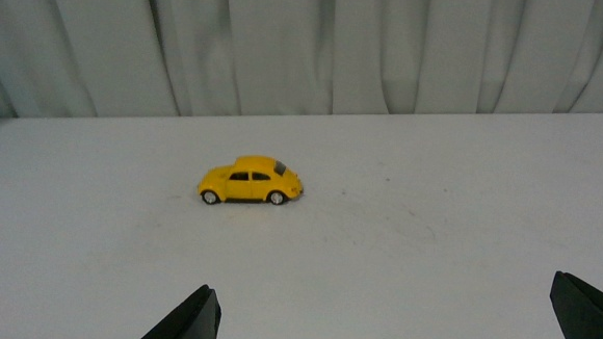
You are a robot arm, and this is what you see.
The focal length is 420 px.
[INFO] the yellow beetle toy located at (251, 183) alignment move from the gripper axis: left 10cm, down 15cm
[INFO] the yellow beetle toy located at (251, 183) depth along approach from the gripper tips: 32cm
